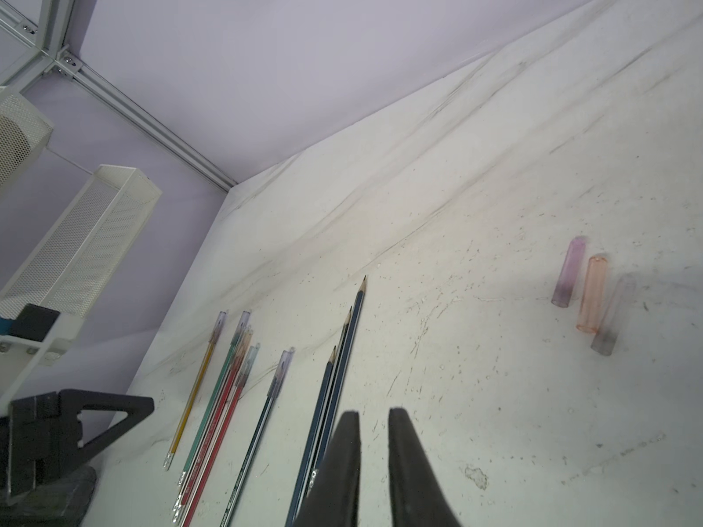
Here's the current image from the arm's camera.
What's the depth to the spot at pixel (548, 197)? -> ~23.0 cm
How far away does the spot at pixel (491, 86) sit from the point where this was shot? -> ~33.4 cm
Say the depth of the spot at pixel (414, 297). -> ~27.2 cm
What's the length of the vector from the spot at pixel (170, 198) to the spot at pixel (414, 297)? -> ~71.2 cm
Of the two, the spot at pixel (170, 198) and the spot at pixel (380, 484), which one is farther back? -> the spot at pixel (170, 198)
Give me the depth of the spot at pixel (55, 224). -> ~58.1 cm
